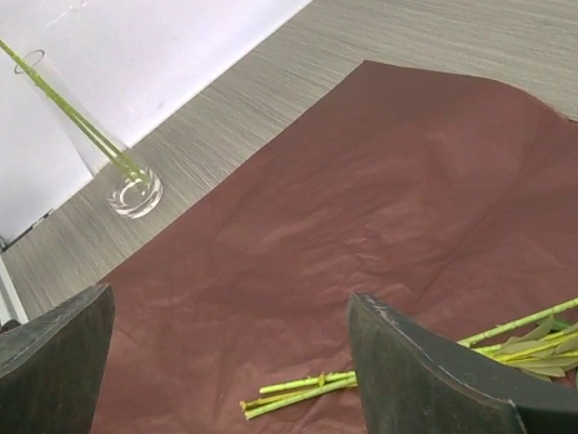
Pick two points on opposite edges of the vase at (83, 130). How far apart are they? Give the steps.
Physical size: about 21.7 cm
Opposite edges: (22, 57), (150, 210)
Apparent size = sqrt((150 - 22)^2 + (210 - 57)^2) = 199 px
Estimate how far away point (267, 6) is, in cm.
77.9
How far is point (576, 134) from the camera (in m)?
0.432
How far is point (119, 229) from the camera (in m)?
0.607
